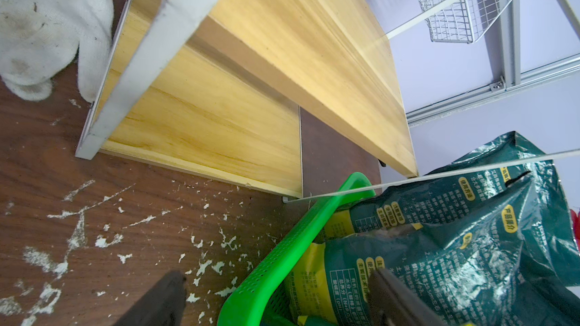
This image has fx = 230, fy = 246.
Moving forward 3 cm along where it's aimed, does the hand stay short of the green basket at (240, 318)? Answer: yes
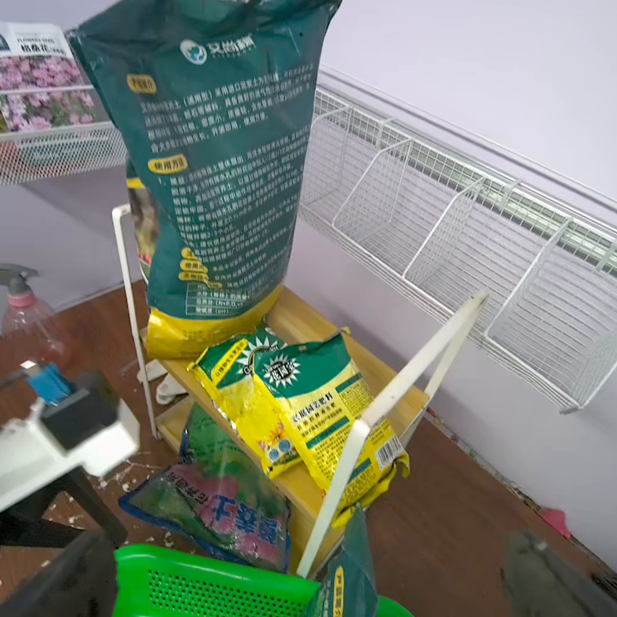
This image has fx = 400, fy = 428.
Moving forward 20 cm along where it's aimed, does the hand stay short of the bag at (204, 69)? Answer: yes
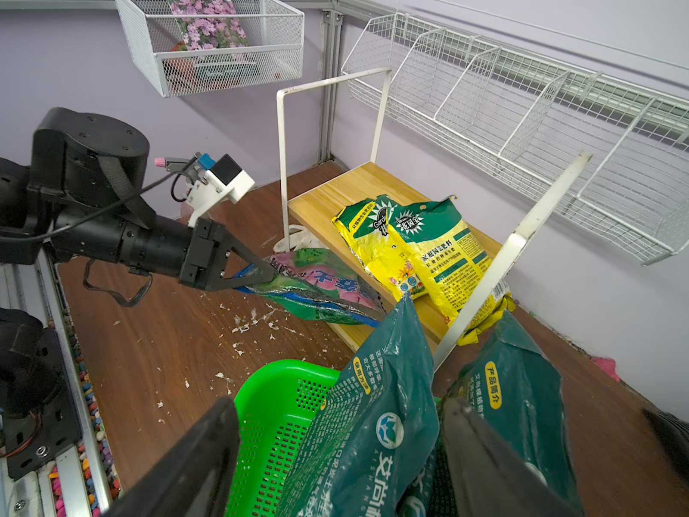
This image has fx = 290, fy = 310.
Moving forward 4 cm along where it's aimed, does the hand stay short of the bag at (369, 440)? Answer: yes
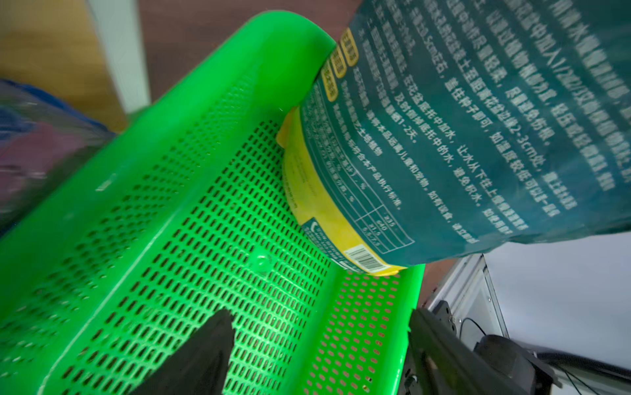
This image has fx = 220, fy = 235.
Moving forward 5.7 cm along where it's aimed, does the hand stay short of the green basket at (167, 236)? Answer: yes
